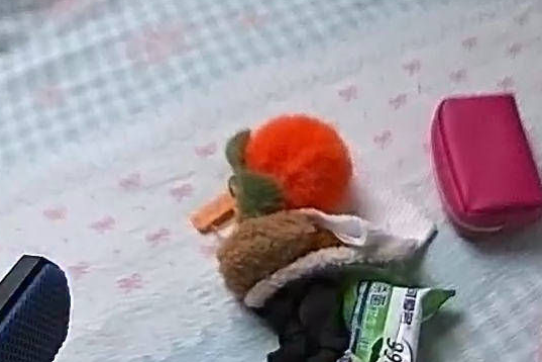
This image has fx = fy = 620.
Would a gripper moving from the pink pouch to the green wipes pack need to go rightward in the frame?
No.
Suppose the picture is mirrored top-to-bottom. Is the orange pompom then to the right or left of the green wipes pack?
Left.
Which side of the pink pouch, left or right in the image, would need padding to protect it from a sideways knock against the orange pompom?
Left.
